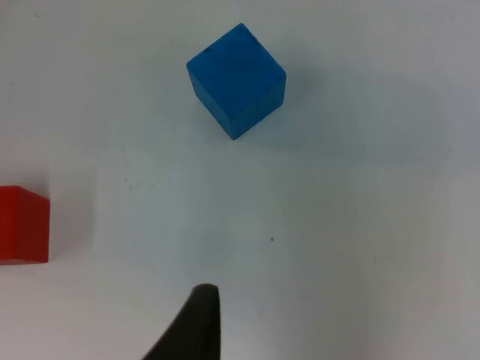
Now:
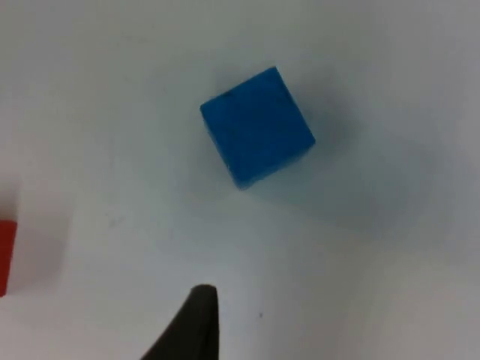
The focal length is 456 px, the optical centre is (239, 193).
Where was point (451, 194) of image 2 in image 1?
[415, 112]
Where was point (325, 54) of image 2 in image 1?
[285, 23]
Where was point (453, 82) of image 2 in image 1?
[396, 24]
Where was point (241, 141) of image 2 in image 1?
[225, 83]
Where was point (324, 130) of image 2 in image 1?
[296, 81]
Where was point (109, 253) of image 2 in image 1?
[131, 213]
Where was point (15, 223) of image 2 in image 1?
[48, 200]
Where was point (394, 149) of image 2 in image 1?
[359, 85]
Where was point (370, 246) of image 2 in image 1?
[355, 166]
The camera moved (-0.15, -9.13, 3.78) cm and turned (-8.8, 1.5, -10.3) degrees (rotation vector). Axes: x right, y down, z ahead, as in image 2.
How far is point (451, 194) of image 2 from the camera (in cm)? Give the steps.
In image 1: (415, 112)
Lens distortion: small
With the camera's turn undone = (415, 112) rotated by (8.8, -1.5, 10.3) degrees = (425, 72)
Disparity in y = 72 - 194 = -122 px
Pixels from centre = 72 - 193 = -121 px
Depth = (focal length * move down - pixels from centre * move ahead) / disparity = (456 * (-9.13) - (-121) * 3.78) / (-122) = (-4163.28 - (-457.38)) / (-122) = -3705.9 / (-122) = 30.4 cm
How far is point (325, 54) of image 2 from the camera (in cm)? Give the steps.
In image 1: (285, 23)
Lens distortion: small
With the camera's turn undone = (285, 23) rotated by (8.8, -1.5, 10.3) degrees = (314, -50)
Disparity in y = -50 - 54 = -104 px
Pixels from centre = -50 - 193 = -243 px
Depth = (focal length * move down - pixels from centre * move ahead) / disparity = (456 * (-9.13) - (-243) * 3.78) / (-104) = (-4163.28 - (-918.54)) / (-104) = -3244.74 / (-104) = 31.2 cm
